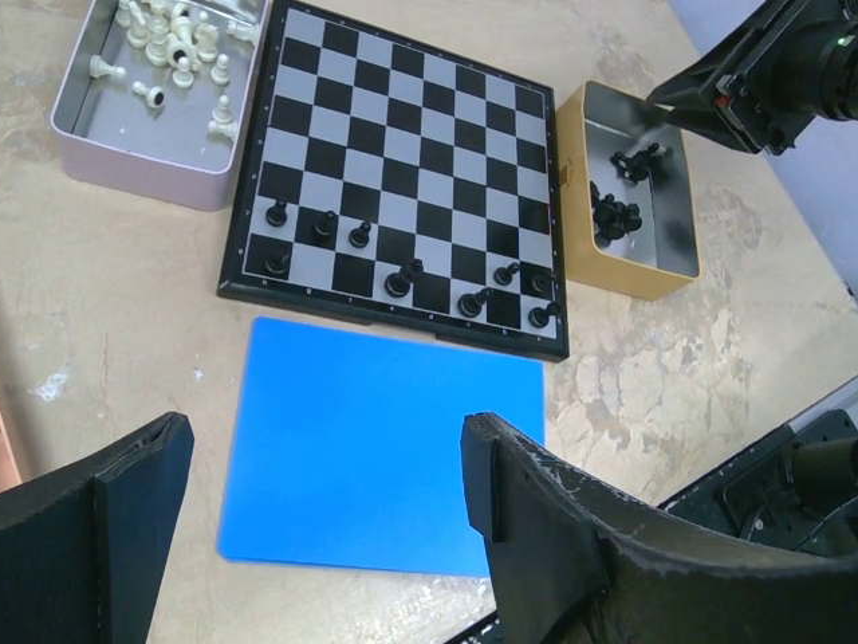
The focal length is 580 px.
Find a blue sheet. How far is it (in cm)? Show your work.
Location: (345, 499)
Edge pixels: (368, 568), (403, 343)
Apparent size = √((403 − 368)² + (568 − 343)²) = 228 px
True size ≈ 15.7 cm
Distance = focal length × true size ÷ apparent size = 580 × 15.7 ÷ 228 = 39.9 cm
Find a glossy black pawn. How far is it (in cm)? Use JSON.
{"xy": [396, 285], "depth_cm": 43.1}
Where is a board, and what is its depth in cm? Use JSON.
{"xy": [400, 137], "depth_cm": 48.2}
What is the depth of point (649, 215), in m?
0.570
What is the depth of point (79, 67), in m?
0.394
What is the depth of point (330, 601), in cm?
36.3
